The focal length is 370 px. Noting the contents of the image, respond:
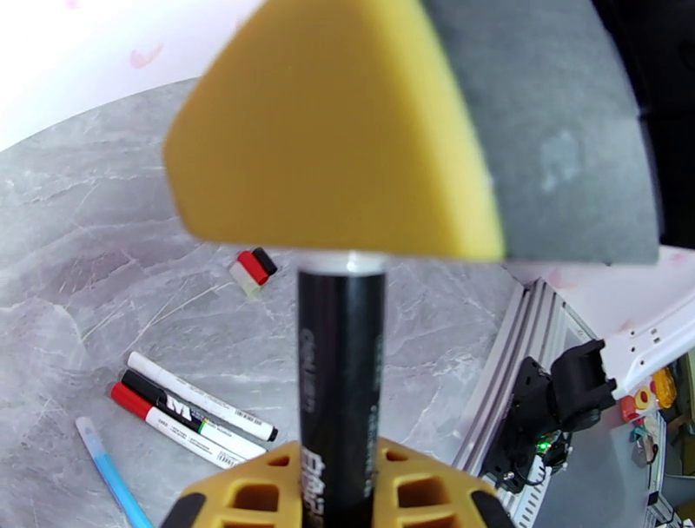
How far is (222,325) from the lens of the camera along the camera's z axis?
33.8cm

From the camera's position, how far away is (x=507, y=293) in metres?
0.543

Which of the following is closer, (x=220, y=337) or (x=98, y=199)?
(x=220, y=337)

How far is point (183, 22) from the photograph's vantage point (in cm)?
46.6

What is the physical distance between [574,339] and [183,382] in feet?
2.031

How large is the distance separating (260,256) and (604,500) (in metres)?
0.631

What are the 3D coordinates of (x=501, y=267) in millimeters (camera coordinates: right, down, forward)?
(278, -9, 578)

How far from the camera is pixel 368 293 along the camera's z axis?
5.2cm

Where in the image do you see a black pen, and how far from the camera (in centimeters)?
[341,366], 5.3 centimeters

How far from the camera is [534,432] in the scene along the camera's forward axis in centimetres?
35.7

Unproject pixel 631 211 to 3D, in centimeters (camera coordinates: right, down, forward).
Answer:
(3.3, -0.7, 3.0)

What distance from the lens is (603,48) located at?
0.026 metres

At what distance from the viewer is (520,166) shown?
0.028 m

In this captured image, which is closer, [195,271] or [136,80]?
[195,271]

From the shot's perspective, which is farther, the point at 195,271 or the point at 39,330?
the point at 195,271

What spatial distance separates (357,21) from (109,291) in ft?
1.199

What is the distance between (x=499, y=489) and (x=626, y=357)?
202 millimetres

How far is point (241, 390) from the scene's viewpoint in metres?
0.307
